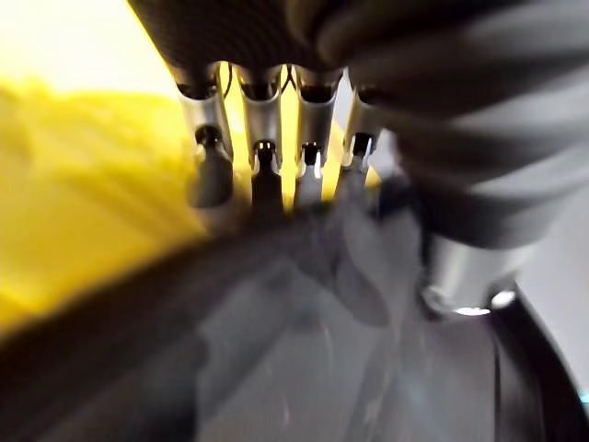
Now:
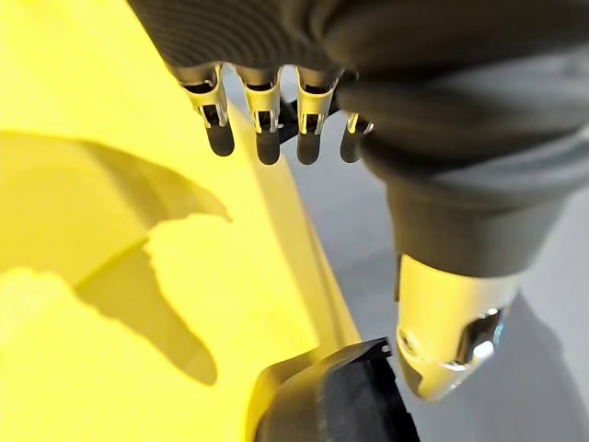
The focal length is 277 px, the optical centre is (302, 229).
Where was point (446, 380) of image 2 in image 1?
moved
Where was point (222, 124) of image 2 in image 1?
moved
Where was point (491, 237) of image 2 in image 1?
on the gripper
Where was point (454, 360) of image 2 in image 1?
on the gripper
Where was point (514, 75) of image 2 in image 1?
moved
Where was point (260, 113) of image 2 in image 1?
moved
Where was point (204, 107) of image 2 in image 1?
moved
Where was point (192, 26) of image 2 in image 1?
on the gripper
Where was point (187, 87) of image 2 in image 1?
on the gripper
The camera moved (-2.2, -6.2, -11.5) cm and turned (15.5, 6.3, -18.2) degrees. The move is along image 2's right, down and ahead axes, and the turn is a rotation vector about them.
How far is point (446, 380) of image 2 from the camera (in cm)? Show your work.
In image 1: it moved, so can't triangulate
Estimated depth ≈ 8.3 cm
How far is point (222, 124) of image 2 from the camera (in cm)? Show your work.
In image 1: it moved, so can't triangulate
Estimated depth ≈ 14.3 cm
